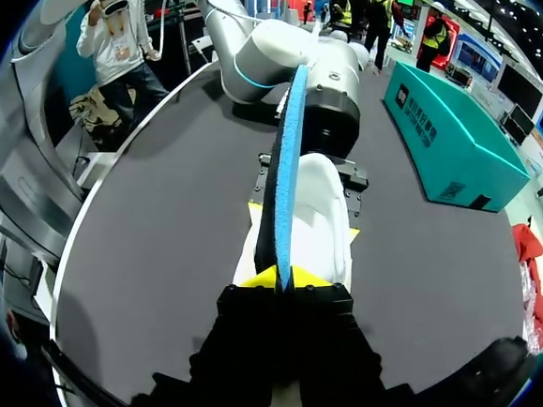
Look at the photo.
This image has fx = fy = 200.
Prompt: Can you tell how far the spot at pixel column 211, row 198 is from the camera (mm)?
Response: 275 millimetres

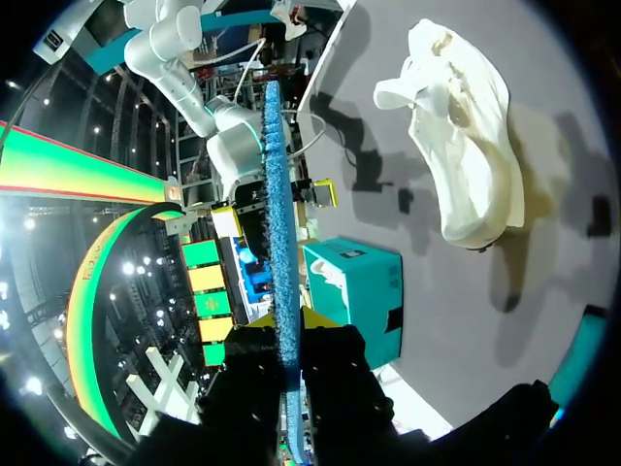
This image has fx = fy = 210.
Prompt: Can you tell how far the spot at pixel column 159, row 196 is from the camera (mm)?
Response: 5426 millimetres

